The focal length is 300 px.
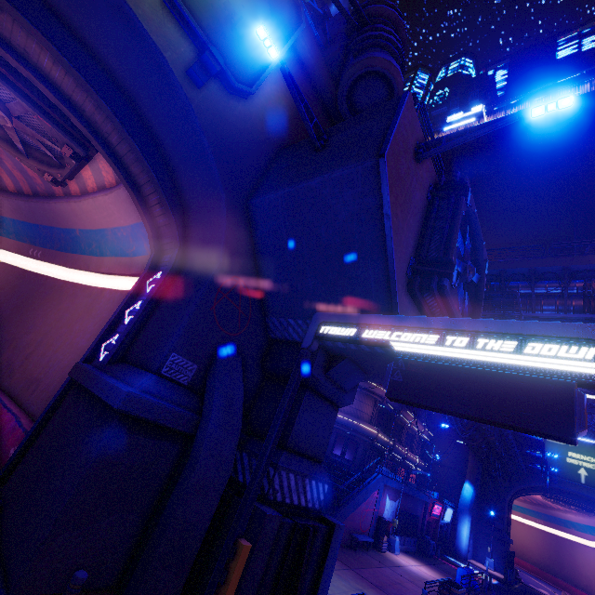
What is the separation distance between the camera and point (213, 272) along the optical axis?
9.30 meters

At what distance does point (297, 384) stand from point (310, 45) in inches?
532

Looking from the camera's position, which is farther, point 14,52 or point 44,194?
point 44,194

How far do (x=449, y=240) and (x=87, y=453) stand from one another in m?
10.1

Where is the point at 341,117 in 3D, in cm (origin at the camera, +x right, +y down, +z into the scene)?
(208, -847, 1400)

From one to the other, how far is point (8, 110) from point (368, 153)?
14.2 m

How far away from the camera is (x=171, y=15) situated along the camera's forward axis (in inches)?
325

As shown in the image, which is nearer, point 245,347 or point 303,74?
point 245,347

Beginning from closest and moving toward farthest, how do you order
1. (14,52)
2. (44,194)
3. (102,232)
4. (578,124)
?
(14,52)
(102,232)
(44,194)
(578,124)

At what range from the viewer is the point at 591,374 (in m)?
3.94

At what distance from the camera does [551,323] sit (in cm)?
448

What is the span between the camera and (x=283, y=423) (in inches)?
251

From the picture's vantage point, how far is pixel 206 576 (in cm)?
705

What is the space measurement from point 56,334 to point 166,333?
10980 millimetres

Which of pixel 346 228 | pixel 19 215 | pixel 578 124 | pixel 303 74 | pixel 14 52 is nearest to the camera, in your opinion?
pixel 346 228

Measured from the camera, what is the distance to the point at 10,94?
11078mm

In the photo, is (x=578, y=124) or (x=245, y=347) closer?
(x=245, y=347)

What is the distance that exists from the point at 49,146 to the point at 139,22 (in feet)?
29.3

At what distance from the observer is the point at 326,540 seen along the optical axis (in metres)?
8.92

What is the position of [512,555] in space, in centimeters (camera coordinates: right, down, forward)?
(2607, 3125, 3603)

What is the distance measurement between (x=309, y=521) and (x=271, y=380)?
416 centimetres

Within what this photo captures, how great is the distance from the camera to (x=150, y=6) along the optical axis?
25.7 feet

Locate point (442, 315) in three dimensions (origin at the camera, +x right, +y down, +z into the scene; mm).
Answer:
(3886, 484, 7945)
